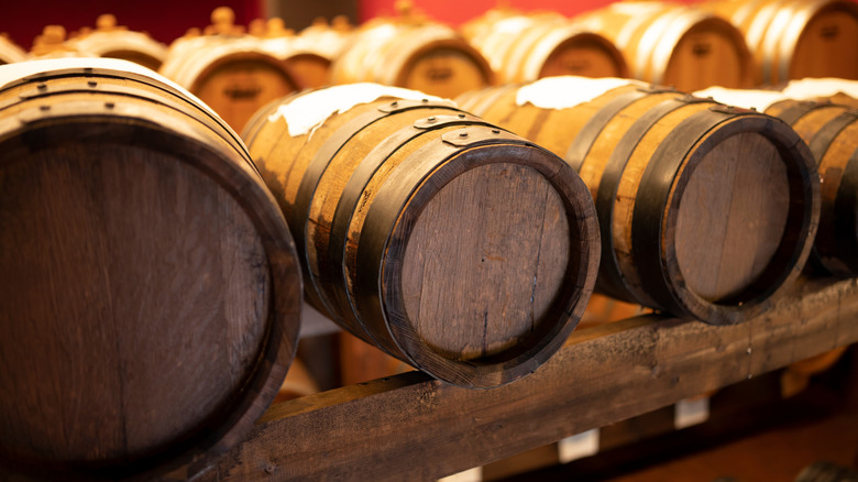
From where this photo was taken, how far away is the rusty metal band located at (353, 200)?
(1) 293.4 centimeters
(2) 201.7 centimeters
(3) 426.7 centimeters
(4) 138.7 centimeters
(4)
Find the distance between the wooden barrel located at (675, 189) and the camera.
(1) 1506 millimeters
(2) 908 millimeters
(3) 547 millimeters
(1)
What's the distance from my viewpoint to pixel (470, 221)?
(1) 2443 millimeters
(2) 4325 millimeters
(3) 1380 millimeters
(3)
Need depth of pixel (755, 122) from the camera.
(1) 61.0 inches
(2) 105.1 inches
(1)
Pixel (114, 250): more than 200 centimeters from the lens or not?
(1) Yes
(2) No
(2)
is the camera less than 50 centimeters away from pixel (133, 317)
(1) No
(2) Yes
(1)
